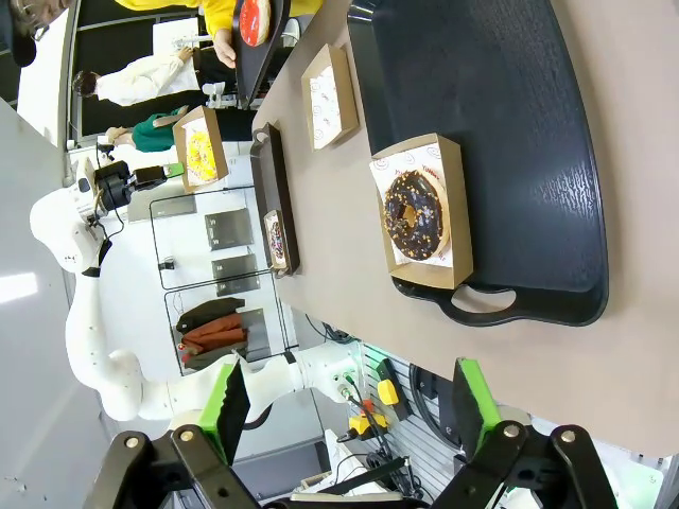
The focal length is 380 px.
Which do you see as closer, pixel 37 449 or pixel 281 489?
pixel 37 449

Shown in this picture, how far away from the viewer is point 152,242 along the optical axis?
404.2 cm

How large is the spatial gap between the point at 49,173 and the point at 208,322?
2483 millimetres

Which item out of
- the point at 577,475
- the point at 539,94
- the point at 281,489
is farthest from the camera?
the point at 281,489

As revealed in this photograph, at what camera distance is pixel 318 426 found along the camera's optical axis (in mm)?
4676

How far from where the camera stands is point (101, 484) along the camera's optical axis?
68 mm

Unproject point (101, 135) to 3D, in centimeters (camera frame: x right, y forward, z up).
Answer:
(-297.3, 393.8, 159.6)

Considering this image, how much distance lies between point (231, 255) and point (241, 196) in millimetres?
707

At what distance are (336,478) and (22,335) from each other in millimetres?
2665

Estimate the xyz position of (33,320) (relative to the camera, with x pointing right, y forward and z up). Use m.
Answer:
(-2.568, 2.455, -0.475)

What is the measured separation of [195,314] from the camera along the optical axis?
13.243ft

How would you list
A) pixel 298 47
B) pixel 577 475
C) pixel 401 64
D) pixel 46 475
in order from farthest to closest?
1. pixel 46 475
2. pixel 298 47
3. pixel 401 64
4. pixel 577 475

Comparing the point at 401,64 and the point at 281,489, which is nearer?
the point at 401,64

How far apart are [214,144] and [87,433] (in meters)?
3.686

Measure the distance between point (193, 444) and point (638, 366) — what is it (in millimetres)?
283

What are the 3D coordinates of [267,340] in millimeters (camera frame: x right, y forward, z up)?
(-884, 4530, -932)

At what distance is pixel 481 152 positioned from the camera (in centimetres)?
32.4

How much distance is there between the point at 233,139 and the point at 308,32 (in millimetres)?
2559

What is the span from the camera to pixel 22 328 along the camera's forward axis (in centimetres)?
223.0

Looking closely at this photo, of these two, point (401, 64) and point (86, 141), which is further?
point (86, 141)

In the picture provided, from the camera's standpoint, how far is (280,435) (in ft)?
14.704

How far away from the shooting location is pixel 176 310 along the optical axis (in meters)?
4.111

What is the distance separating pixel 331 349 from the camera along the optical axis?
1090 millimetres
